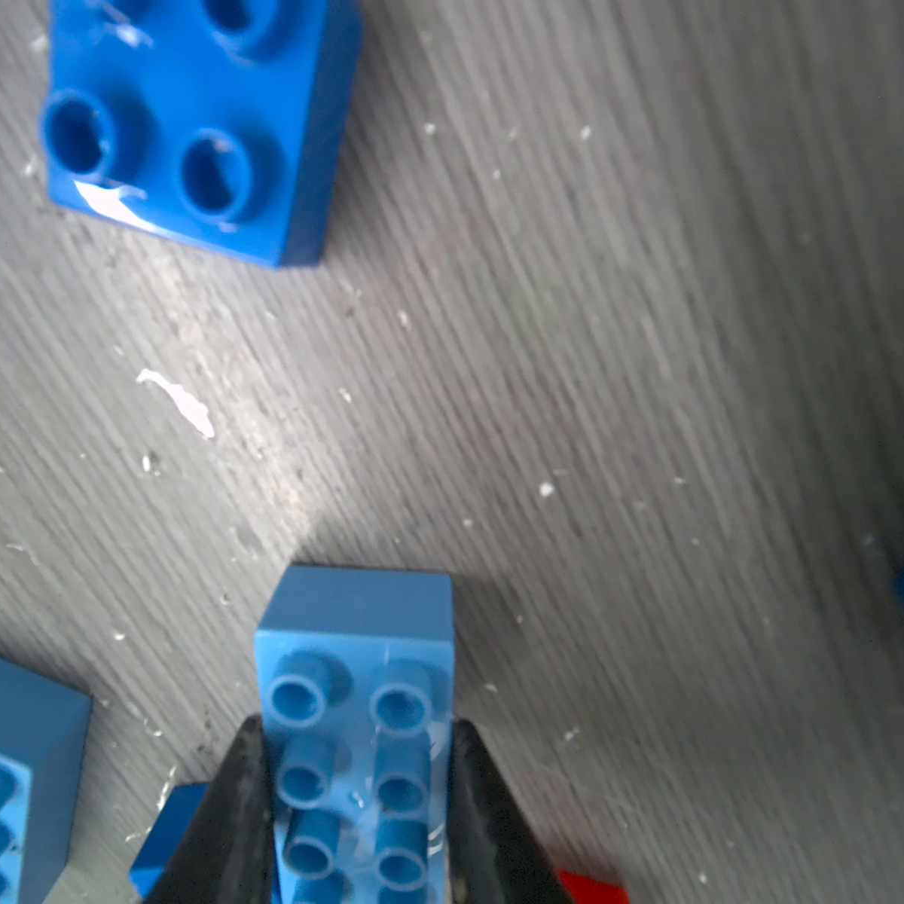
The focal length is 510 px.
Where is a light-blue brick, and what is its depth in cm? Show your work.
Location: (354, 632)
Endpoints: (267, 734), (450, 734)
Apparent span = 450 - 267 = 183 px
True span ≈ 2.9 cm
Depth = focal length × true span / apparent span = 510 × 2.9 / 183 = 8.1 cm
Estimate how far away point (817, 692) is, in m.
0.088
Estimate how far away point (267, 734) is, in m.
0.087
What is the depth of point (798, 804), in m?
0.096
